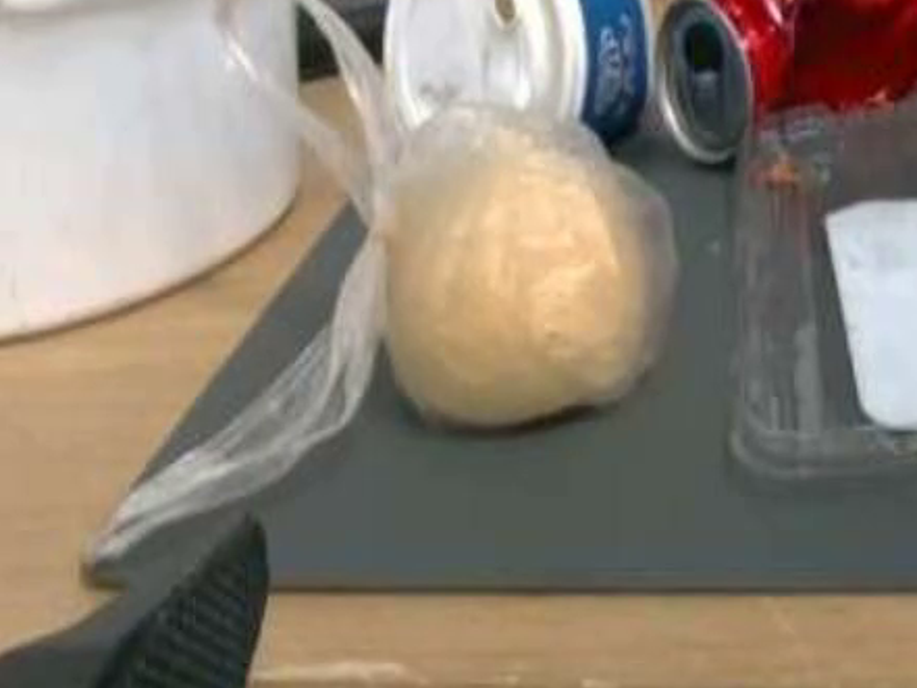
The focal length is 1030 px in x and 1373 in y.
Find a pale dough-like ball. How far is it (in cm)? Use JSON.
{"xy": [529, 265], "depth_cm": 27.3}
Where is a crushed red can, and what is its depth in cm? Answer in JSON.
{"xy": [826, 21], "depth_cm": 43.5}
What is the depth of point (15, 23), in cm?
31.8
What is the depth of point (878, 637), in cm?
21.4
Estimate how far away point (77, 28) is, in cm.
32.8
